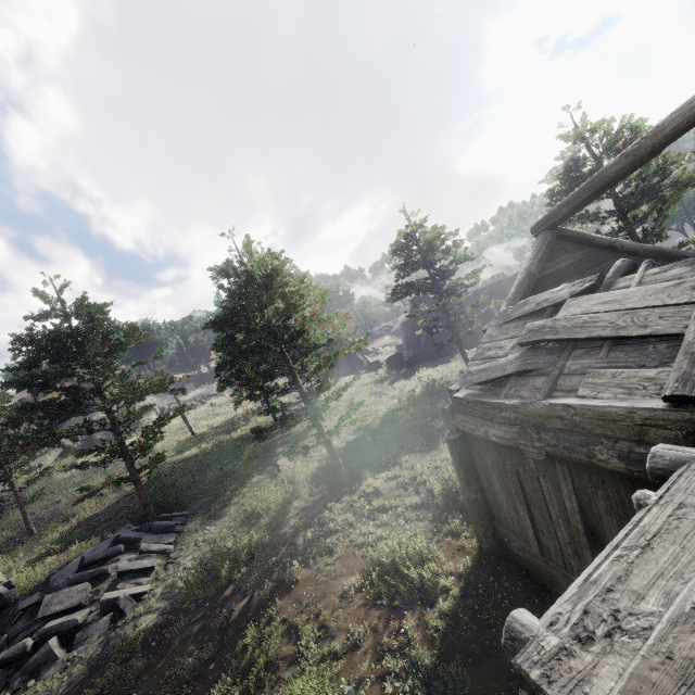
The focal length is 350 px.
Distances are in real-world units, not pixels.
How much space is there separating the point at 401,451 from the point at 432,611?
764 cm

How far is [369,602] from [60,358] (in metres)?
14.7

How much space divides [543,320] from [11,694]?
50.8 feet

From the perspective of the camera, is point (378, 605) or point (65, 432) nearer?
point (378, 605)

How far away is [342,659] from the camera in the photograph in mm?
6242

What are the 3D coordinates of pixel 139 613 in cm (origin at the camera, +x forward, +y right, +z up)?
(985, -590, -753)

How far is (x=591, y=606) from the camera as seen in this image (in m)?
2.19

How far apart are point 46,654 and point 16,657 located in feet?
3.89

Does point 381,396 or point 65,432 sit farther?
point 381,396

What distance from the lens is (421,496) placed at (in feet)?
34.3

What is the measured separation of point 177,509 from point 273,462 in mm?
4671

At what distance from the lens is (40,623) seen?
10484 millimetres

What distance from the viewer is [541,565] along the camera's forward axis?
20.2ft

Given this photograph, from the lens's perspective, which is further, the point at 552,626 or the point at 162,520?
the point at 162,520

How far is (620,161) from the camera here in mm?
6602

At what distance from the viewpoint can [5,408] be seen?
60.8 feet

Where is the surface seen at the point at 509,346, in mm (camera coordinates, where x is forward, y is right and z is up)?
(6691, 3126, 10)

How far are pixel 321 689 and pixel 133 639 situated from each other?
632cm

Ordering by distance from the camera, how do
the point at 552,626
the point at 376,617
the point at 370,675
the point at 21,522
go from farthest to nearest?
1. the point at 21,522
2. the point at 376,617
3. the point at 370,675
4. the point at 552,626

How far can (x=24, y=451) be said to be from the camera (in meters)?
12.1

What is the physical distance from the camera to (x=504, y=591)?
6598mm

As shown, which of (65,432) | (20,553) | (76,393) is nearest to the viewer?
(65,432)

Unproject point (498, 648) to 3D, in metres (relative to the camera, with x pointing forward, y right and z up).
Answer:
(5.60, 2.44, -4.86)
